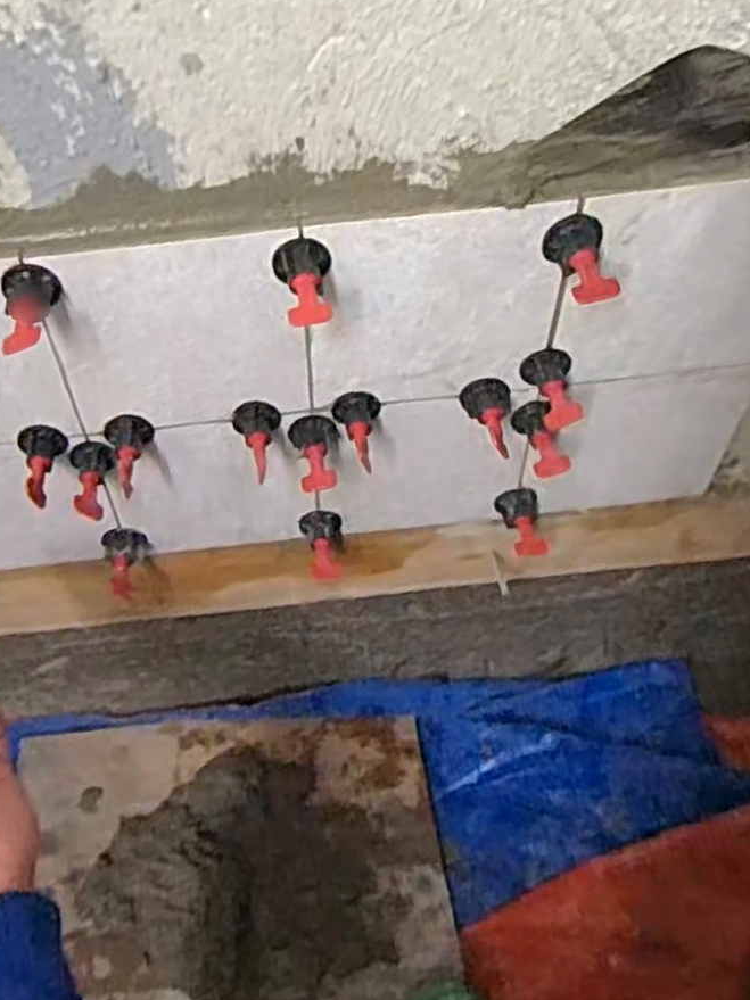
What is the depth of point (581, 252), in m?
0.46
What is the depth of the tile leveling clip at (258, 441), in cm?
55.7
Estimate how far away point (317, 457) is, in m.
0.56
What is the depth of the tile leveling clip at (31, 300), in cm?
46.6
